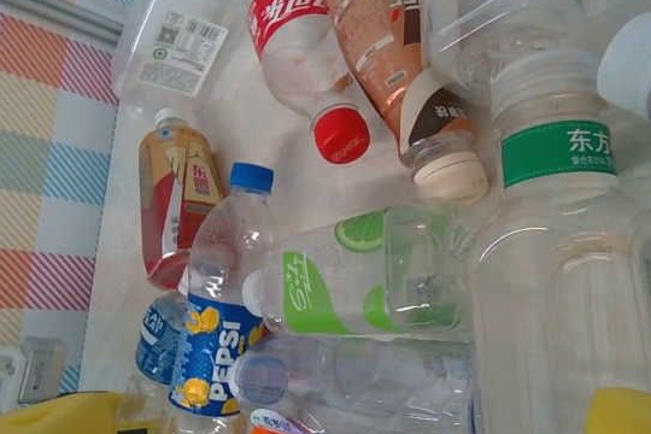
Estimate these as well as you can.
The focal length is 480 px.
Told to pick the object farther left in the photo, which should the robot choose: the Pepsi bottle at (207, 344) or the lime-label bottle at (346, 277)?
the Pepsi bottle
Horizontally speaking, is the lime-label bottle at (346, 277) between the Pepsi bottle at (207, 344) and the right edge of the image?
yes
